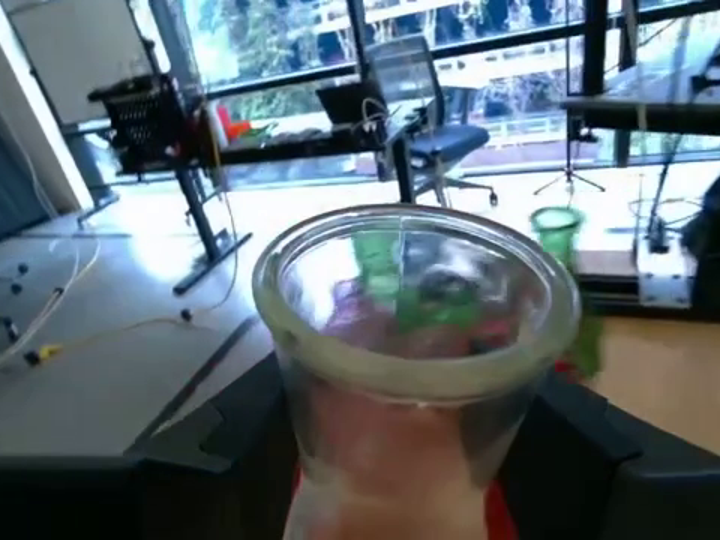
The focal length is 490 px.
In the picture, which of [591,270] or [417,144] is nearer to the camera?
[591,270]

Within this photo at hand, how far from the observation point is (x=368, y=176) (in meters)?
3.695

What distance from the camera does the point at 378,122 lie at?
2042 mm

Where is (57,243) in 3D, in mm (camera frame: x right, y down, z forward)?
(-2540, -220, 3970)

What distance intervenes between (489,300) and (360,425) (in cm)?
3.4

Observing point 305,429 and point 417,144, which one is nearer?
point 305,429

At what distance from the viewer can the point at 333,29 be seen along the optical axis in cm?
329.1

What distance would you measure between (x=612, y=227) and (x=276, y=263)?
86.9 centimetres

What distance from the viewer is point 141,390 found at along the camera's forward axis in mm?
2093

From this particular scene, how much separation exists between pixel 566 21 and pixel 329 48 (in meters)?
1.508

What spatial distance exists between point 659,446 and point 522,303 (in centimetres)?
2.8

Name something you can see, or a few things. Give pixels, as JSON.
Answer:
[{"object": "glass wall", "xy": [383, 465]}, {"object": "clear glass vase", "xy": [413, 306]}]

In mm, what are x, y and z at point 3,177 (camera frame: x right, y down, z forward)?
(-3066, -794, 4042)

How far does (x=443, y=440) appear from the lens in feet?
0.228

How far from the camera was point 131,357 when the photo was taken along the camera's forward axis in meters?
2.337

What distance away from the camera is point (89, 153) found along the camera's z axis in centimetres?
429.7

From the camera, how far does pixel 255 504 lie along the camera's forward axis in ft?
0.211

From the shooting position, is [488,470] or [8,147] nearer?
[488,470]
